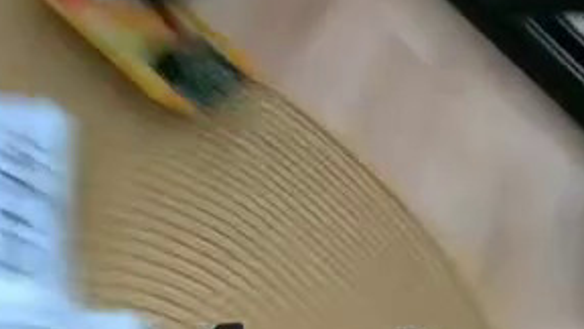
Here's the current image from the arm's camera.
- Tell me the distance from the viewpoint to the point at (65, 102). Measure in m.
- I'd say 0.212 metres.
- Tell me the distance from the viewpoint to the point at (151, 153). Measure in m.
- I'd say 0.220 metres.
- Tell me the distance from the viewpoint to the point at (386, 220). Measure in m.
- I'd say 0.276 metres.
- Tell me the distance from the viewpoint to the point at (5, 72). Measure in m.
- I'd say 0.205 metres.
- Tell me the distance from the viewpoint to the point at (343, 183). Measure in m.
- I'd say 0.272 metres.
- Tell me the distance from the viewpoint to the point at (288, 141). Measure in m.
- I'd say 0.267 metres.
